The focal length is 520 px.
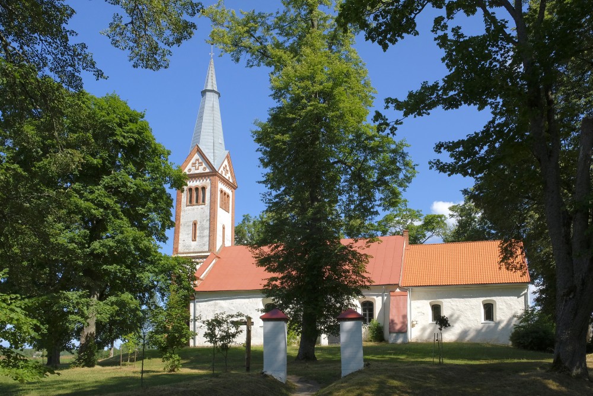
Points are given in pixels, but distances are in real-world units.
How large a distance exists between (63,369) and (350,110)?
46.6 feet

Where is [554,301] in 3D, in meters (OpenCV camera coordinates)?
(8.51, 3.43, 17.19)

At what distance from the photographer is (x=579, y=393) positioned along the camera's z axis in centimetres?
988

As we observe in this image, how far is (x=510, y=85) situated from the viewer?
39.0 ft

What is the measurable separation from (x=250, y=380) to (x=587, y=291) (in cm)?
743

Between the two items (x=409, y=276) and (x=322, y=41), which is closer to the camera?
(x=322, y=41)

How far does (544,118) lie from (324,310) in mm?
9423

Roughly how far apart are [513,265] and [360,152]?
6641 mm

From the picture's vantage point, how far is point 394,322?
2770 cm

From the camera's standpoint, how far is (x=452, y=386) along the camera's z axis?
35.3ft

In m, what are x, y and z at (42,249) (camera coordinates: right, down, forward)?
(-4.80, 0.98, 9.86)

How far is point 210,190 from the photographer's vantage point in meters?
44.3

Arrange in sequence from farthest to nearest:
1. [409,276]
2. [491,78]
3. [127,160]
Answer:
[409,276], [127,160], [491,78]

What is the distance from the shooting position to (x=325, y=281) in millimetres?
18062

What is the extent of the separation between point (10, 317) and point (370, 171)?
44.6ft

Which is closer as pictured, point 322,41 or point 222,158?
point 322,41

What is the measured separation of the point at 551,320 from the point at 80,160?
1949 cm

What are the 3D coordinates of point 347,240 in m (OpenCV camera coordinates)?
(3.24, 2.73, 33.31)

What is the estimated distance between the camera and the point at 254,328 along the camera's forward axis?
3186cm

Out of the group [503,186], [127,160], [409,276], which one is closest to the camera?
[503,186]

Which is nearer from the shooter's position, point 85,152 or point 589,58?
point 589,58

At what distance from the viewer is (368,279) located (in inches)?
762

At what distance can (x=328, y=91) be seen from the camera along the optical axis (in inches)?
720
